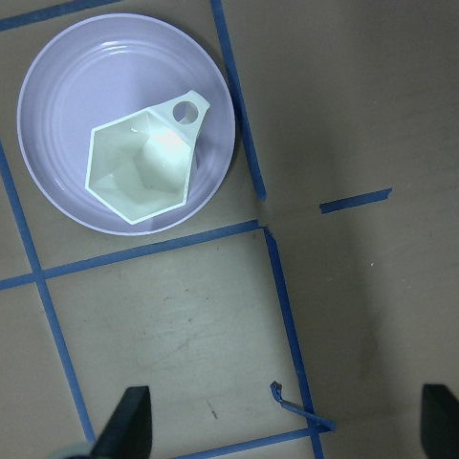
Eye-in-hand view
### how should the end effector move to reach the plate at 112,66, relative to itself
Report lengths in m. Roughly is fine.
left by 0.15 m, then up by 0.18 m, then forward by 0.28 m

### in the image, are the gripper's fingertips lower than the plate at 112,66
yes

